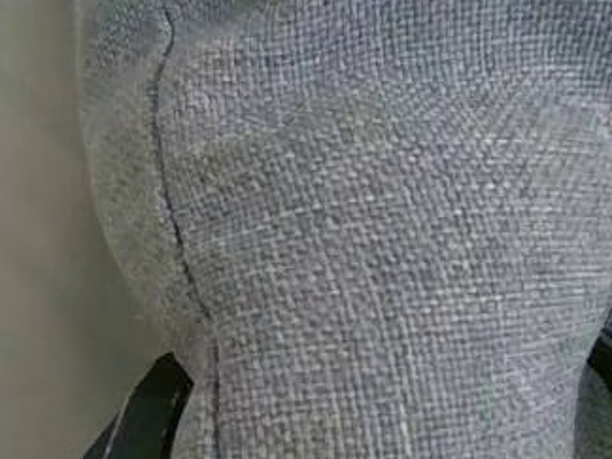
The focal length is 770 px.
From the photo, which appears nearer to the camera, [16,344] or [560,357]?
[560,357]

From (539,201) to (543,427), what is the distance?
0.072ft

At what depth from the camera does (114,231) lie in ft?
0.298

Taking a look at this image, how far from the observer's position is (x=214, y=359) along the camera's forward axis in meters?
0.072

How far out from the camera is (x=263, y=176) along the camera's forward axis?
0.251 ft

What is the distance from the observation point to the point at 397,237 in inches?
2.75

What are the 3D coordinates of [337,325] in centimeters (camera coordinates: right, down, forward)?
(0.3, 0.9, 6.8)

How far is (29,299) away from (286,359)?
77mm

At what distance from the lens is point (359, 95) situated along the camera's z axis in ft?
0.257

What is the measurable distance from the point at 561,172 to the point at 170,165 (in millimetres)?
40

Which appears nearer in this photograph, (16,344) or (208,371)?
(208,371)

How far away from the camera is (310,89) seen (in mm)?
80

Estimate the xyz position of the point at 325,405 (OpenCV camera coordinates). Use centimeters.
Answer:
(0.2, 1.5, 6.6)

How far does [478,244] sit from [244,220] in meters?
0.022

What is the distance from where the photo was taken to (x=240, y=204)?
76 millimetres

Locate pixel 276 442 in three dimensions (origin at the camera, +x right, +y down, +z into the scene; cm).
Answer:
(-0.3, 1.8, 6.6)

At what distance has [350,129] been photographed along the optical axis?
0.076 m

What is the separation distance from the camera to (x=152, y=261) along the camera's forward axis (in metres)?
0.082

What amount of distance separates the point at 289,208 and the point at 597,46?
39 millimetres

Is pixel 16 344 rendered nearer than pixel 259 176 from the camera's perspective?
No

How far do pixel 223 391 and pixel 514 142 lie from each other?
3.7 cm
